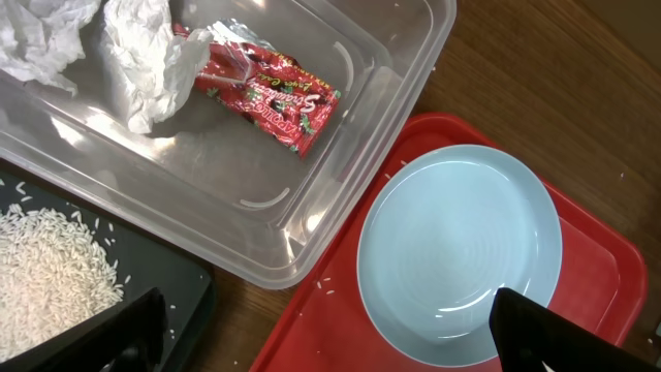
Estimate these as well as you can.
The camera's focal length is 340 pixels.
Which is closest to the pincers, the red wrapper or the rice at pixel (58, 277)?
red wrapper
Gripper-to-red tray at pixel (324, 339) alignment offset, please. Use cm.
left: 0.5; down: 16.3
Say how far the tool tip is from the light blue plate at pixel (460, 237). Use cm. Number only.
22.9
